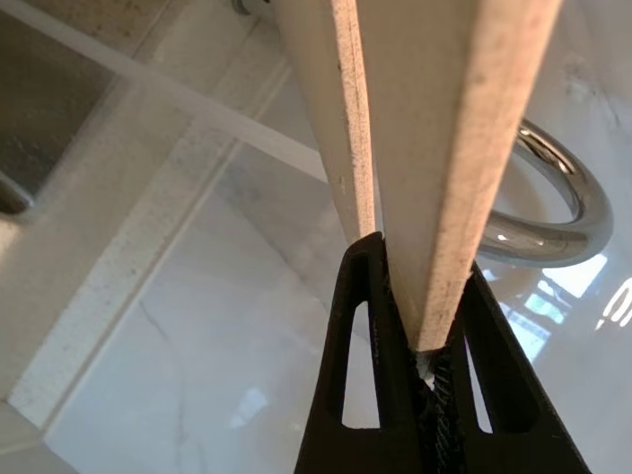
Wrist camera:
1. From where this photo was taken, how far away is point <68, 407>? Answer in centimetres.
49.3 cm
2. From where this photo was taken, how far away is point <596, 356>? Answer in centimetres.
42.7 cm
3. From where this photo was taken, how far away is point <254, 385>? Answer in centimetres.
48.0 cm
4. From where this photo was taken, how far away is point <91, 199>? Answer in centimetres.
44.7 cm
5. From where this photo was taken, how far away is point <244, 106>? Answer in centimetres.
49.6 cm
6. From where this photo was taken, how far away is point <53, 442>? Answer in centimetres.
49.4 cm
